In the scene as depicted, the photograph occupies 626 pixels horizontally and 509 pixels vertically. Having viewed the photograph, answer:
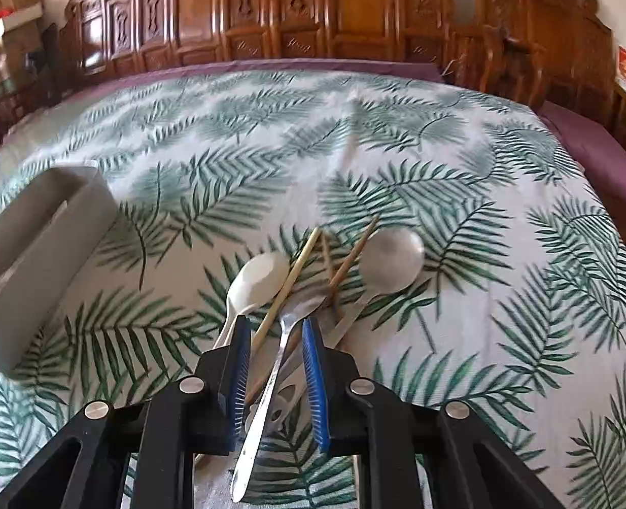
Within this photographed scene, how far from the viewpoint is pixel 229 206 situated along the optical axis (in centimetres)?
26.0

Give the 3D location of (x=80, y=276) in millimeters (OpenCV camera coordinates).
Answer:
(-193, 19, 209)

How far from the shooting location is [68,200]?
0.269m

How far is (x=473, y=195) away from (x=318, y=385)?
25.5 centimetres

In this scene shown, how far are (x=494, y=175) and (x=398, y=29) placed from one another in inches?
37.70

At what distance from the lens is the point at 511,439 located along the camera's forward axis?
0.128 m

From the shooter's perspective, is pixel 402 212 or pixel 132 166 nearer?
pixel 402 212

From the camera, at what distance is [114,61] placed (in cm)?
114.8

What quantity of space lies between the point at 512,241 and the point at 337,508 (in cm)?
23.3

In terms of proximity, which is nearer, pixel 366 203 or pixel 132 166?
pixel 366 203

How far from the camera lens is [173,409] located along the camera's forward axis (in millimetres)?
63

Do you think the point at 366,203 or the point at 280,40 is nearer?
the point at 366,203

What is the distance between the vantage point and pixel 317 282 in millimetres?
205

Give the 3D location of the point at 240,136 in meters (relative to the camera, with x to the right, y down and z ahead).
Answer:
(-0.085, -0.142, 0.350)

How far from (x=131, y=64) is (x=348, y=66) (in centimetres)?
109.0

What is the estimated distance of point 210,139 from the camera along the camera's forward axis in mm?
350

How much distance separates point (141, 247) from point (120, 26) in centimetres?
161.4

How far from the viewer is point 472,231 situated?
0.236 meters

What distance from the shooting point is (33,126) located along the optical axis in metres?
0.576

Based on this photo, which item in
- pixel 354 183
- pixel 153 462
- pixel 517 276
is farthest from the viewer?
pixel 354 183

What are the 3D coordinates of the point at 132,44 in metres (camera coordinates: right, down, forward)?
(-0.853, -1.046, 1.089)

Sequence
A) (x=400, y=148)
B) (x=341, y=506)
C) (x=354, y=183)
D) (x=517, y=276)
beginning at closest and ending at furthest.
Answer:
(x=341, y=506)
(x=517, y=276)
(x=354, y=183)
(x=400, y=148)

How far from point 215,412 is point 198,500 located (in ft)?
0.321
